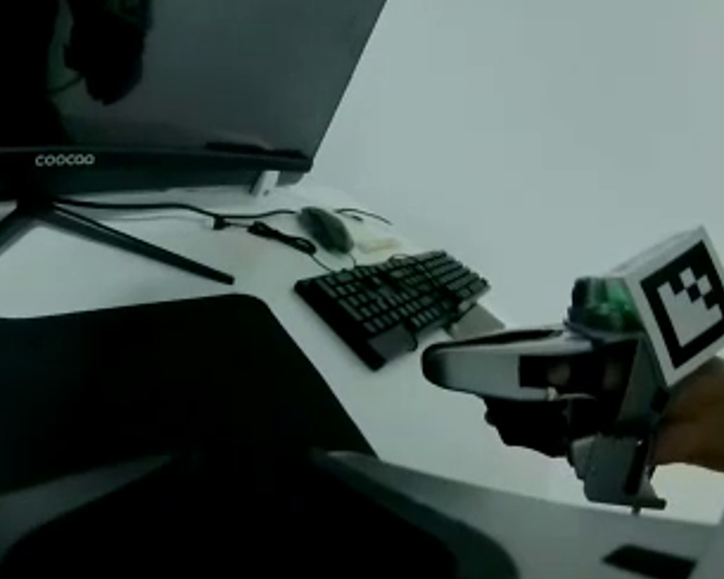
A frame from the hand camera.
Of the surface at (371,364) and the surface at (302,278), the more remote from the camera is the surface at (302,278).
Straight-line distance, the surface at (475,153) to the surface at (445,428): 57.7 centimetres.
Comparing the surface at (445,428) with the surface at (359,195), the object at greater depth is the surface at (359,195).
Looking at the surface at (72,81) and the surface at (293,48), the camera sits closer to the surface at (72,81).
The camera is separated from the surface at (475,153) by 74.1 centimetres.
